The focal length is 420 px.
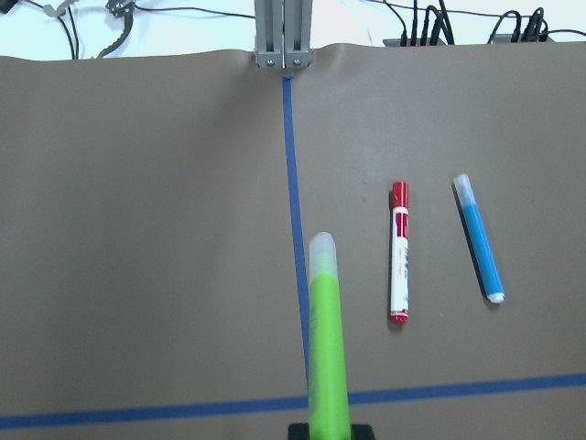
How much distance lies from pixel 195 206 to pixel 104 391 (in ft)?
0.625

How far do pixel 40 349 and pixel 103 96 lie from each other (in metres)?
0.290

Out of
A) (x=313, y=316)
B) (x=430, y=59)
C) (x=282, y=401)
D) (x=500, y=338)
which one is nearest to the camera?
(x=313, y=316)

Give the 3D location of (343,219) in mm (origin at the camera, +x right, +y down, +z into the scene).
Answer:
(53, 1, 440)

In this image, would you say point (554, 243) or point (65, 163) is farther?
point (65, 163)

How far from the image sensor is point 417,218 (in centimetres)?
44.2

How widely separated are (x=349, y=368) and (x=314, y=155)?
0.747ft

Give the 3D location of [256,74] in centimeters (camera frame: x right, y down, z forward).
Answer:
(-4.5, -17.6, 51.7)

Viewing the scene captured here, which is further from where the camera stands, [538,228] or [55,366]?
[538,228]

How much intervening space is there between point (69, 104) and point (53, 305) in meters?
0.241

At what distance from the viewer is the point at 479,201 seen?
1.484 feet

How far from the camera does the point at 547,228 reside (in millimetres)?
440

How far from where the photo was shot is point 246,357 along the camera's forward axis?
380 mm

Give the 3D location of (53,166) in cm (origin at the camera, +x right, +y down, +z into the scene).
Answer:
(-26.1, -5.7, 46.0)

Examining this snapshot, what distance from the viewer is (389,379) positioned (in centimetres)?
37.4

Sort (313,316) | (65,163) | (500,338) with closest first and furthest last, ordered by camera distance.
(313,316) → (500,338) → (65,163)

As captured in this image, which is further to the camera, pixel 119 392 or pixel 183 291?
pixel 183 291

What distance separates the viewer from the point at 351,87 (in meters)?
0.514

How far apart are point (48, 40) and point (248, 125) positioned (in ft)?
1.429

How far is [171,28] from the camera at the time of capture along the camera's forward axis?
2.286ft

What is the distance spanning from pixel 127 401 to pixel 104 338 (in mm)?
60

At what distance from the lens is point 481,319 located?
398 millimetres

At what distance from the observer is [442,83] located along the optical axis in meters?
0.519
